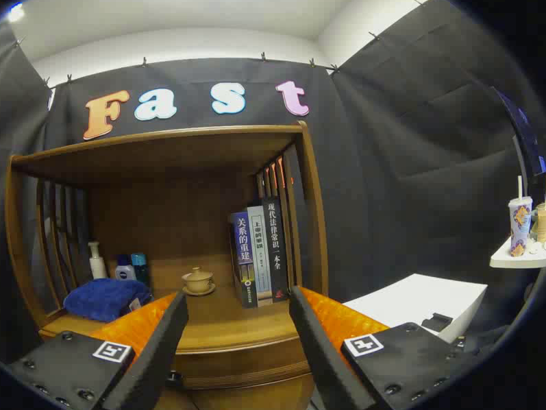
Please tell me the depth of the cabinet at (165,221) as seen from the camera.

25.3 inches

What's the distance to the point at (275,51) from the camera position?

69.8 inches

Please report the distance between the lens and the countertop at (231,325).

15.4 inches

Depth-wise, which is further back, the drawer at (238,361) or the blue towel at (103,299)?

The blue towel

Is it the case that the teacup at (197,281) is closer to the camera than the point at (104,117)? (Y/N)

Y

